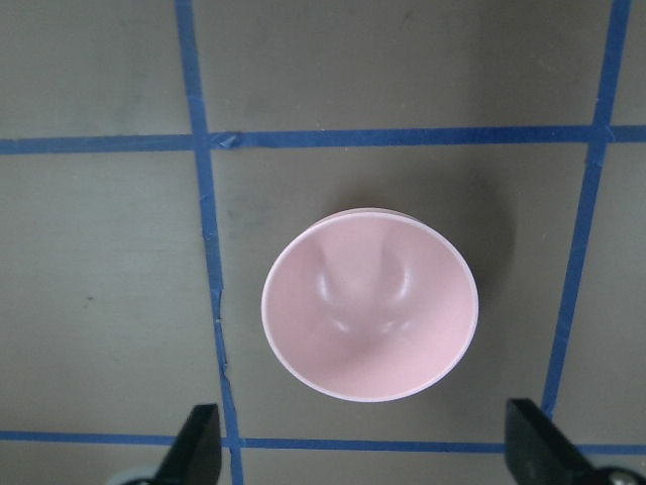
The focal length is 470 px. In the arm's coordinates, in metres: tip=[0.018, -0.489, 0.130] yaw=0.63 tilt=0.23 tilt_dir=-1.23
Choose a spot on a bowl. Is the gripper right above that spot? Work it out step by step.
Bowl: at (370, 306)
Spot straight below the gripper: (359, 265)
Offset right in the picture: about 0.007 m
Offset up in the picture: about -0.030 m
Picture right, in the arm's axes = (cos(yaw), sin(yaw)) = (cos(0.63), sin(0.63)) = (0.808, 0.589)
Picture up, in the arm's axes = (-sin(yaw), cos(yaw)) = (-0.589, 0.808)
Move = offset right * picture right + offset up * picture up = 0.007 * (0.808, 0.589) + (-0.030) * (-0.589, 0.808) = (0.023, -0.020) m
New position = tip + move = (0.018, -0.489) + (0.023, -0.020) = (0.041, -0.509) m
Length of the move = sqrt(0.023^2 + (-0.020)^2) = 0.030 m
Lined up (within 0.02 m)? 0.030 >= 0.02, so no
